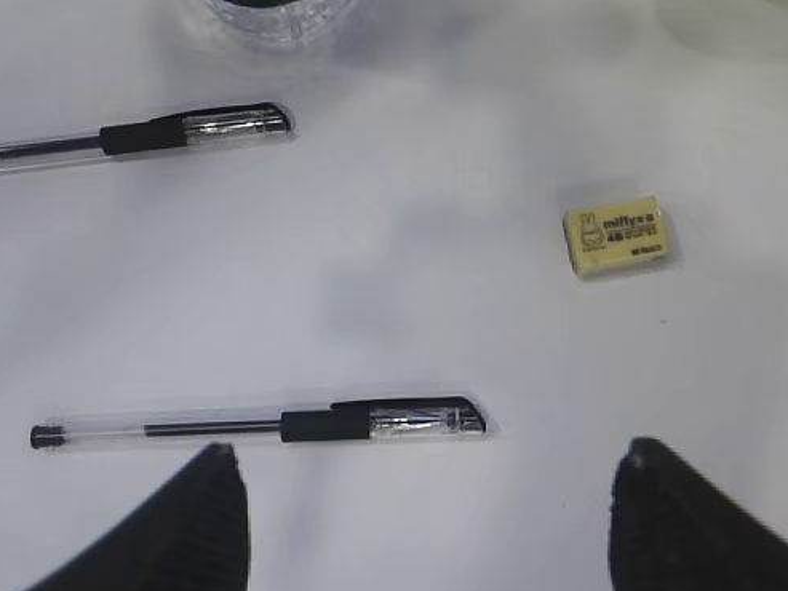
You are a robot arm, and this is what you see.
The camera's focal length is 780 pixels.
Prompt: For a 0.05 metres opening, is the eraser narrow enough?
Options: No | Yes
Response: Yes

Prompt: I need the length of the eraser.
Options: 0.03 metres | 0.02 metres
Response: 0.03 metres

